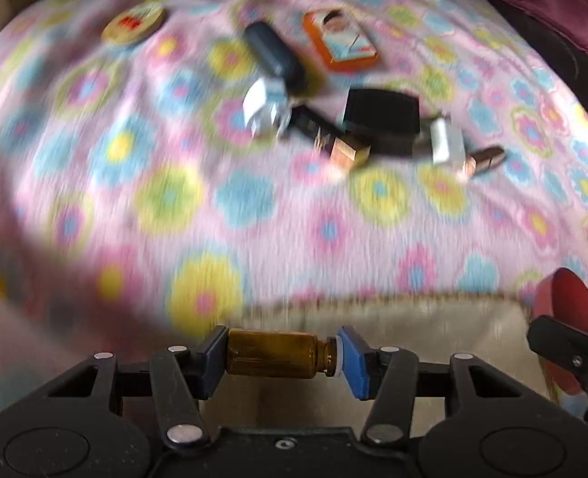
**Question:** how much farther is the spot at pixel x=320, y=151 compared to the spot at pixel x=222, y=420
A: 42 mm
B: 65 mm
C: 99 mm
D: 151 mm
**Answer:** C: 99 mm

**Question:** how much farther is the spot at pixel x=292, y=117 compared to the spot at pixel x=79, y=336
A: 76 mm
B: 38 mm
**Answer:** A: 76 mm

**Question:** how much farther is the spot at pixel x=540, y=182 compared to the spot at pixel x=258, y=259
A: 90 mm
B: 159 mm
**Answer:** A: 90 mm

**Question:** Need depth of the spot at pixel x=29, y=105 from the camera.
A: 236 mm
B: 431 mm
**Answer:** A: 236 mm

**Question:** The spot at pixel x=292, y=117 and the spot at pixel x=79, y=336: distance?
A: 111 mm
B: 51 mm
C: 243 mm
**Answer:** C: 243 mm

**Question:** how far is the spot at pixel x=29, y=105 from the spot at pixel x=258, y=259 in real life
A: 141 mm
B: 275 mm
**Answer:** B: 275 mm

